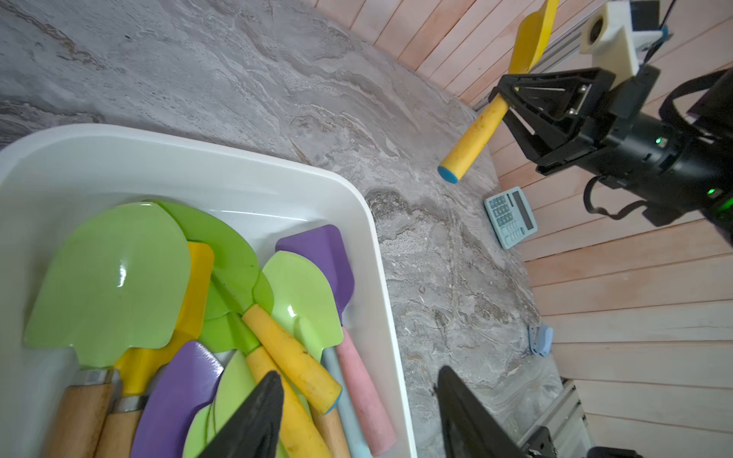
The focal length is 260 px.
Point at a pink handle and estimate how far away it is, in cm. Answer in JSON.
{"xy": [372, 415], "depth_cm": 21.5}
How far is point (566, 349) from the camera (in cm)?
62.4
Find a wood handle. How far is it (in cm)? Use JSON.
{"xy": [120, 423], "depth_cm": 15.5}
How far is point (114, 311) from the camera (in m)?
0.17
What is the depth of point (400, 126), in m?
0.48
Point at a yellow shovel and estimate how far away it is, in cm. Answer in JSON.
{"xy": [535, 27], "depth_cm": 24.0}
